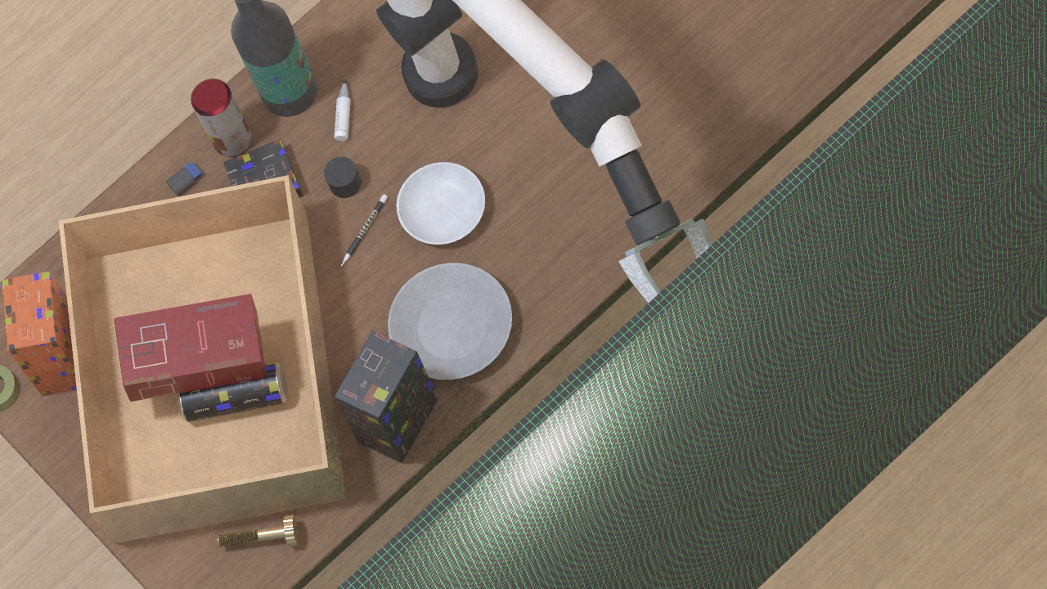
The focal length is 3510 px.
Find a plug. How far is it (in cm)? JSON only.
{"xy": [184, 178], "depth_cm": 457.8}
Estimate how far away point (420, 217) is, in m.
4.52
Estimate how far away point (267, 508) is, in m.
4.38
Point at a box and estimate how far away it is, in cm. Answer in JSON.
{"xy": [386, 397], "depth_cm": 425.9}
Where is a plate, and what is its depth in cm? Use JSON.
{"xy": [451, 319], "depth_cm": 446.2}
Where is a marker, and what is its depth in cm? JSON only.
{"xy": [342, 114], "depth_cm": 457.9}
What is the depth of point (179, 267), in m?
4.54
